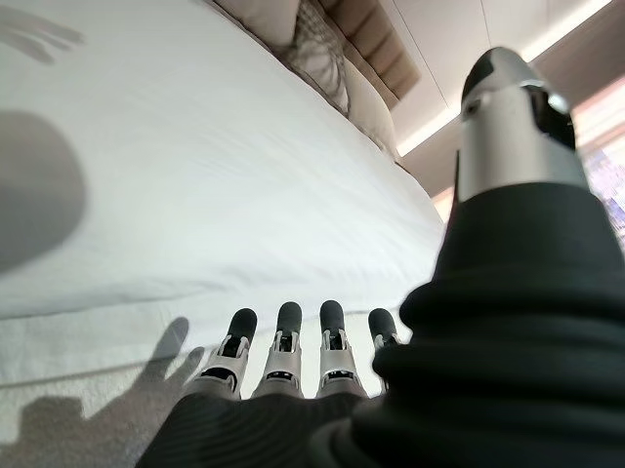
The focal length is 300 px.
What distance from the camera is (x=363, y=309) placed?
0.439 m

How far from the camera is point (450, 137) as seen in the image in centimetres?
292.7

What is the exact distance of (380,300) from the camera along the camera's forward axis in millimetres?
480

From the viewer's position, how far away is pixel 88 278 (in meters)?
0.272
